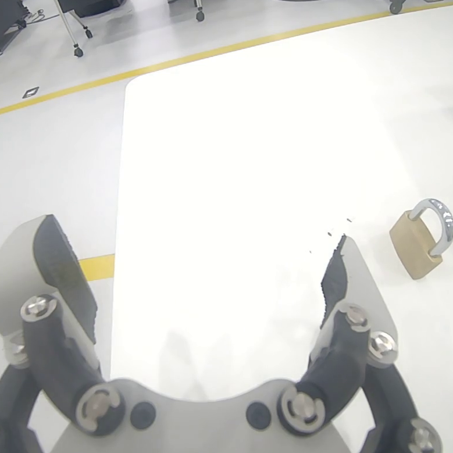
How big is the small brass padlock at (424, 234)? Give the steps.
True size: about 4.3 cm
Opposite edges: (407, 210), (442, 261)
Apparent size = sqrt((442 - 407)^2 + (261 - 210)^2) = 62 px
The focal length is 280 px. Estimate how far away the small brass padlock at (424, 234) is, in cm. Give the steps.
Depth = focal length * true size / apparent size = 280 * 4.3 / 62 = 19.4 cm
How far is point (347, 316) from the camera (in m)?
0.09
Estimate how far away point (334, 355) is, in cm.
7.5
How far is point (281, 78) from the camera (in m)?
0.38
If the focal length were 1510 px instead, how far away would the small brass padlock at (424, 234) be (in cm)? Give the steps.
Depth = focal length * true size / apparent size = 1510 * 4.3 / 62 = 104.7 cm
